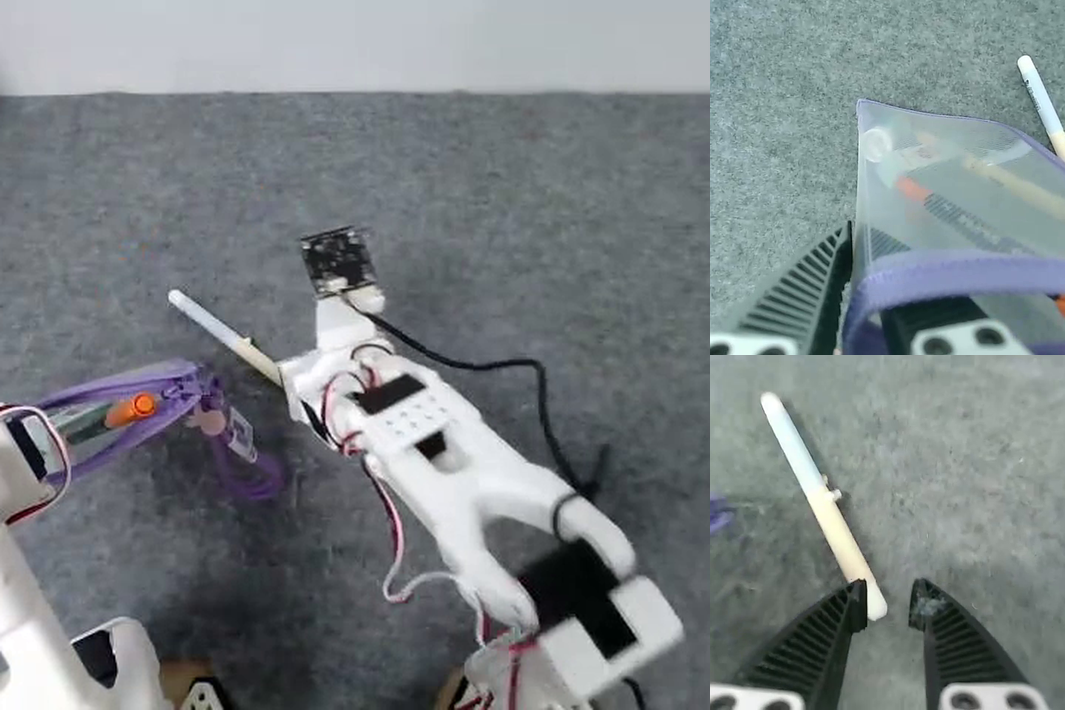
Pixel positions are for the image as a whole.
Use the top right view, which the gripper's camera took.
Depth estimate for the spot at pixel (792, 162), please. About 268 millimeters.
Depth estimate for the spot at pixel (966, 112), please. About 284 millimeters.
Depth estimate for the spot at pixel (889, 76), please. About 281 millimeters.
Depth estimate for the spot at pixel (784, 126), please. About 270 millimeters.
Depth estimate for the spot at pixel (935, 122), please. About 266 millimeters.
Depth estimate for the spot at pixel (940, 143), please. About 250 millimeters.
